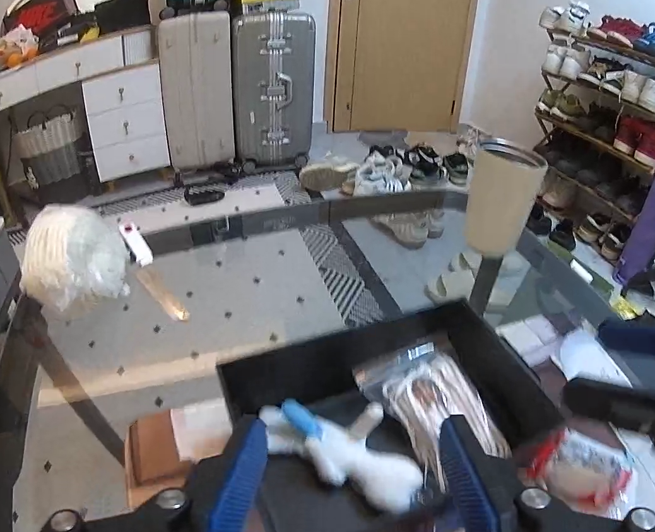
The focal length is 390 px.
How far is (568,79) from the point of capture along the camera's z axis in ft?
4.027

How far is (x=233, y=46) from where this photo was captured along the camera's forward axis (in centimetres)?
136.4

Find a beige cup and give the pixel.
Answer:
(504, 196)

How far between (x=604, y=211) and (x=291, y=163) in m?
1.405

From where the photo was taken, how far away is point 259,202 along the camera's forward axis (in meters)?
1.459

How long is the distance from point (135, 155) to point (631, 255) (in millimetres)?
2015

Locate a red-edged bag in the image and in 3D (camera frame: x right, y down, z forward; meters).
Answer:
[583, 464], at (0.151, 0.112, 0.169)

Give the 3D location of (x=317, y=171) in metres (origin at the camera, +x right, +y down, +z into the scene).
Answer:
(-0.043, -0.367, 1.482)

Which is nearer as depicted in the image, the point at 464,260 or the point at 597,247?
the point at 464,260

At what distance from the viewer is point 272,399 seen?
0.789 feet

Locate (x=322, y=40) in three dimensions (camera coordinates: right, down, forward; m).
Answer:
(-0.048, -1.234, 1.851)

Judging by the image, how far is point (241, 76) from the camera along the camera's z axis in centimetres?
143.8

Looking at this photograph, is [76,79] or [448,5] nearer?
[76,79]

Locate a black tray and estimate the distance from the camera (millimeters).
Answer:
(337, 348), 237 millimeters

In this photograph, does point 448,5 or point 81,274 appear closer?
point 81,274

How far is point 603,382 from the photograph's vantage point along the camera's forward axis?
118 millimetres

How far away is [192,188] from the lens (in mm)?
1552

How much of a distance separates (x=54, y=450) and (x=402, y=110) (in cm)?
241.2

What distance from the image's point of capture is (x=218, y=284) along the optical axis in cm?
38.6

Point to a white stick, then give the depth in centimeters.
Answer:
(138, 240), 43.6 centimeters

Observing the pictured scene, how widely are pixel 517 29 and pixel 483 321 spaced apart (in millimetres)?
2248
